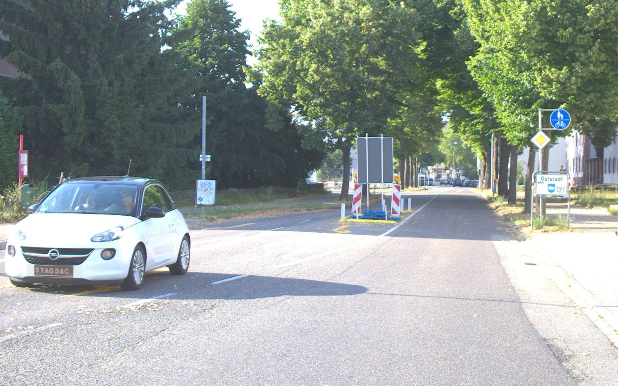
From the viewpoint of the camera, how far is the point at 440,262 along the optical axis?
20988 mm

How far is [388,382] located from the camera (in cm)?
836

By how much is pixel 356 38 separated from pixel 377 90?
112 inches

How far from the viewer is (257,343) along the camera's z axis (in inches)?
399

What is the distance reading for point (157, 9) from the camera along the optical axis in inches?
1811

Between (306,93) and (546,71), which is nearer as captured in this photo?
(546,71)

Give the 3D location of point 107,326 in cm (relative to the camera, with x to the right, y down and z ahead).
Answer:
(-200, 136, 1106)

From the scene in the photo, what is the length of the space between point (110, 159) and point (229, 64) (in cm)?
2205

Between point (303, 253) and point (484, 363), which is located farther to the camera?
point (303, 253)

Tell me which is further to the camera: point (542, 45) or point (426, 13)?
point (426, 13)

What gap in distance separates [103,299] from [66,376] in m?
5.06

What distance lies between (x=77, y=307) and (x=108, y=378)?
448 centimetres

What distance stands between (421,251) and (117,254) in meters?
10.7

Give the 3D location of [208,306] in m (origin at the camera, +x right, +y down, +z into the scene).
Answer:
(-1.14, 1.35, 12.79)

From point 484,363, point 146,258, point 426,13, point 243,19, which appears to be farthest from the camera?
point 243,19

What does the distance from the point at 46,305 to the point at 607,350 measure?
244 inches

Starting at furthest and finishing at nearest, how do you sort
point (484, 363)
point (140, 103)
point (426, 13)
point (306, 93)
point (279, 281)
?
point (306, 93), point (426, 13), point (140, 103), point (279, 281), point (484, 363)

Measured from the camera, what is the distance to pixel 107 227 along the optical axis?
13963mm

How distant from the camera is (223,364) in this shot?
8952mm

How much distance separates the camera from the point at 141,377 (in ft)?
27.1

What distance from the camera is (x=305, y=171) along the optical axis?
241ft

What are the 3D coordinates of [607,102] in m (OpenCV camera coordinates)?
(8.68, -2.48, 31.85)

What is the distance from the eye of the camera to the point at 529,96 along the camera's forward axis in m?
33.2
